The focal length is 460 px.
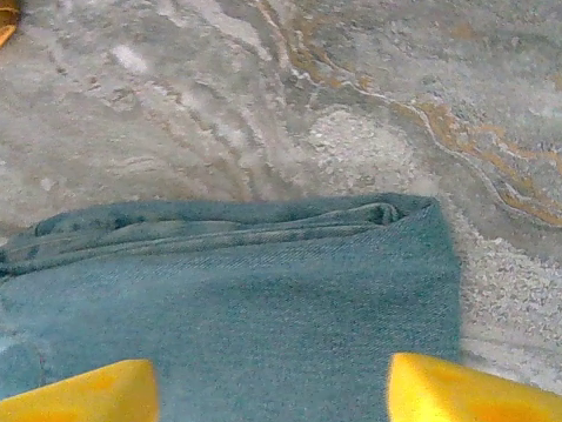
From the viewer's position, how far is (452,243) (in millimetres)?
214

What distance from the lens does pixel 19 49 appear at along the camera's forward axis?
335mm

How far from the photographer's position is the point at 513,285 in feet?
0.670

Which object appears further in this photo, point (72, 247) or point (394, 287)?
point (72, 247)

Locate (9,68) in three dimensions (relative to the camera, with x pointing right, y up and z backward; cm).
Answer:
(-20.7, 10.9, -34.0)

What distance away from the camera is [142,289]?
224mm

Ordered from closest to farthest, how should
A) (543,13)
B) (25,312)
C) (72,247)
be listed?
1. (543,13)
2. (25,312)
3. (72,247)

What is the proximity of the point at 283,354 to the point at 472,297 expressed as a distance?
9.0 centimetres

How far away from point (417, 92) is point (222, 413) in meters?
0.183

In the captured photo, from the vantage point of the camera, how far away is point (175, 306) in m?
0.237

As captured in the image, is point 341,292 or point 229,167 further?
point 229,167

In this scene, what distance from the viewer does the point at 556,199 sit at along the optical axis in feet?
0.643

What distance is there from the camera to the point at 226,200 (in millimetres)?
265

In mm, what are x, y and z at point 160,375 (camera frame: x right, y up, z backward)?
(-64, -87, -241)

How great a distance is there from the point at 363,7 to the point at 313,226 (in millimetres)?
112

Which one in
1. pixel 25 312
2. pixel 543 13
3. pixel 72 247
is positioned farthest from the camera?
pixel 72 247

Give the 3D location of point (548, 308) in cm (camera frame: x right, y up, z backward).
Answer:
(11.4, -4.2, -19.9)

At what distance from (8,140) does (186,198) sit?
0.173 m

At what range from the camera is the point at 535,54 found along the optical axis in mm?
197

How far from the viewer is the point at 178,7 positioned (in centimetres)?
27.3

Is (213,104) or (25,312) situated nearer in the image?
(25,312)

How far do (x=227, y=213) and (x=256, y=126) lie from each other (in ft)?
0.167

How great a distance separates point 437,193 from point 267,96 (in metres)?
0.103
